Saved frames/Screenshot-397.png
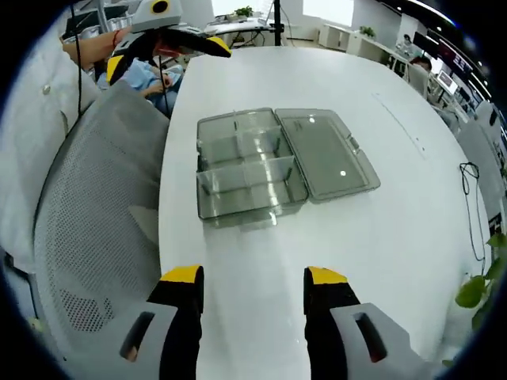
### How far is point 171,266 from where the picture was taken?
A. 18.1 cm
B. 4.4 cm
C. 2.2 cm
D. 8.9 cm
A

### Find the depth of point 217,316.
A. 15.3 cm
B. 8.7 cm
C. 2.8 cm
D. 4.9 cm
A

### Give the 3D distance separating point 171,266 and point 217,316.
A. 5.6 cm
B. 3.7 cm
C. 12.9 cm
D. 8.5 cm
D

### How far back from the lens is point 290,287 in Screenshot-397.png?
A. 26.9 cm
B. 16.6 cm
B

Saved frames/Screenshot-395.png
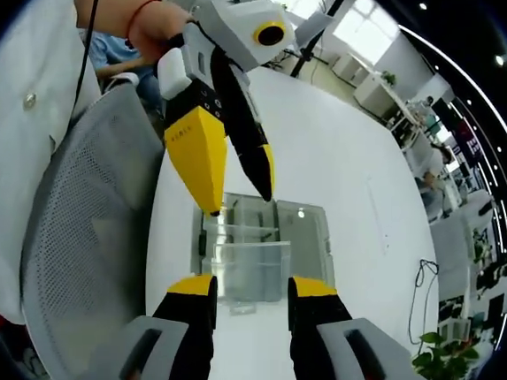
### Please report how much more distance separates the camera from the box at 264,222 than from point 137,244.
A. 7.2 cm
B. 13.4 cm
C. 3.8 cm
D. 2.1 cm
A

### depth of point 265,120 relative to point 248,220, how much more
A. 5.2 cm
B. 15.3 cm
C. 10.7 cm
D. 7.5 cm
B

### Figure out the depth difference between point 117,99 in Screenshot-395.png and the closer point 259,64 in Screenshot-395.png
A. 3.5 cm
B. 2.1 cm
A

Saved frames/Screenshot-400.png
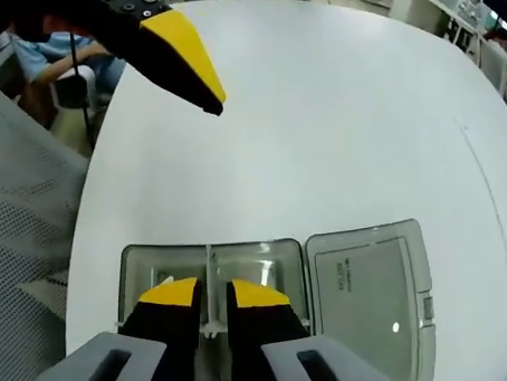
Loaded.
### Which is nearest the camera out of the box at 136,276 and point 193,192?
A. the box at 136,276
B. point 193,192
A

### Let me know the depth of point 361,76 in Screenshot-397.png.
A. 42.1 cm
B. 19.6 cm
A

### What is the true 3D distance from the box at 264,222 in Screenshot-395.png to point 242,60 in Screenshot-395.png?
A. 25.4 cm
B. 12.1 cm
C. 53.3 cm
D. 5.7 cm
A

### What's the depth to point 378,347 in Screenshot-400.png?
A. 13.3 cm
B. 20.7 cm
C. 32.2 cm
A

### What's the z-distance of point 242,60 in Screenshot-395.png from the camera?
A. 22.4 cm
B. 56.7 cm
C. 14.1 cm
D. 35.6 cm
C

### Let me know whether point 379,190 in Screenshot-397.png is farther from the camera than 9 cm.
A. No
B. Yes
B

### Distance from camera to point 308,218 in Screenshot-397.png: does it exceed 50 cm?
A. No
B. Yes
A

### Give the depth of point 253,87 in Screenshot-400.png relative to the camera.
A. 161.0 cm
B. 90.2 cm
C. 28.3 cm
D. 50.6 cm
C

